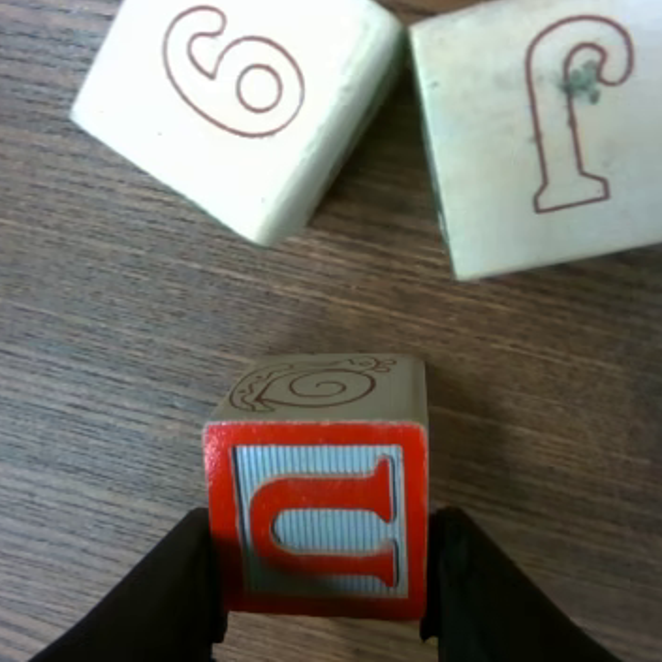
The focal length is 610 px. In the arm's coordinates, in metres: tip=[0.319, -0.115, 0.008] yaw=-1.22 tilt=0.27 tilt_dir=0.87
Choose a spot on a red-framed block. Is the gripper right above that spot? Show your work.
Red-framed block: pixel (315, 491)
Spot straight below the gripper: (324, 540)
Offset right in the image ≈ 0.000 m
Offset up in the image ≈ 0.015 m
Image right, in the arm's axes = (cos(yaw), sin(yaw)) = (cos(-1.22), sin(-1.22)) = (0.344, -0.939)
Image up, in the arm's axes = (-sin(yaw), cos(yaw)) = (0.939, 0.344)
Move = offset right * image right + offset up * image up = 0.000 * (0.344, -0.939) + 0.015 * (0.939, 0.344) = (0.014, 0.005) m
Goal = tip + move = (0.319, -0.115) + (0.014, 0.005) = (0.333, -0.110) m
Distance to move = sqrt(0.014^2 + 0.005^2) = 0.015 m
Lined up (within 0.02 m)? 0.015 < 0.02, so yes
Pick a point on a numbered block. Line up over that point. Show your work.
Numbered block: pixel (239, 98)
Spot straight below the gripper: (324, 540)
Offset right in the image ≈ -0.009 m
Offset up in the image ≈ 0.064 m
Image right, in the arm's axes = (cos(yaw), sin(yaw)) = (cos(-1.22), sin(-1.22)) = (0.344, -0.939)
Image up, in the arm's axes = (-sin(yaw), cos(yaw)) = (0.939, 0.344)
Move = offset right * image right + offset up * image up = -0.009 * (0.344, -0.939) + 0.064 * (0.939, 0.344) = (0.057, 0.030) m
Goal = tip + move = (0.319, -0.115) + (0.057, 0.030) = (0.376, -0.085) m
Distance to move = sqrt(0.057^2 + 0.030^2) = 0.064 m
Already lined up (within 0.02 m)? 0.064 >= 0.02, so no
